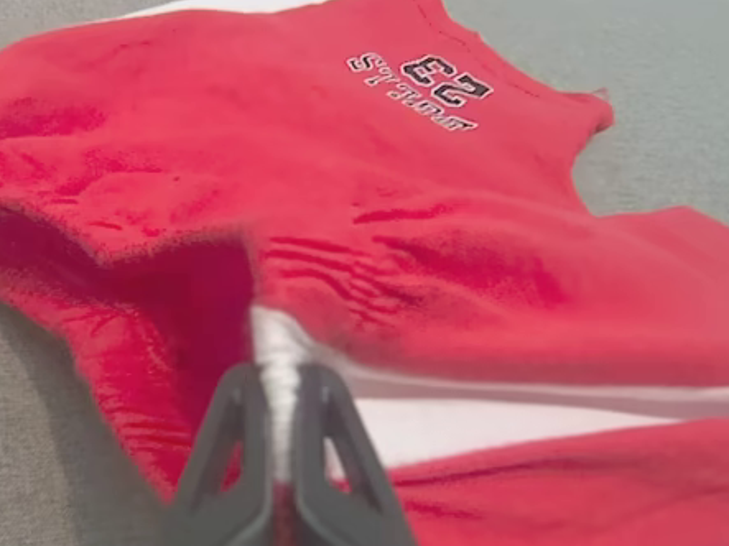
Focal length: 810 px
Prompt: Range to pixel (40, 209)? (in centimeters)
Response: 19.8 centimeters or so.

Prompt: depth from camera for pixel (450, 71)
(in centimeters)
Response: It's about 38.1 centimeters away.

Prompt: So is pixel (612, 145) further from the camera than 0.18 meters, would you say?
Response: Yes

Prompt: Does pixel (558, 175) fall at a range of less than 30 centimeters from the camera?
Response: No

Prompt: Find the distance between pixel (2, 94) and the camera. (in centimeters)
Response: 23.4 centimeters from the camera.

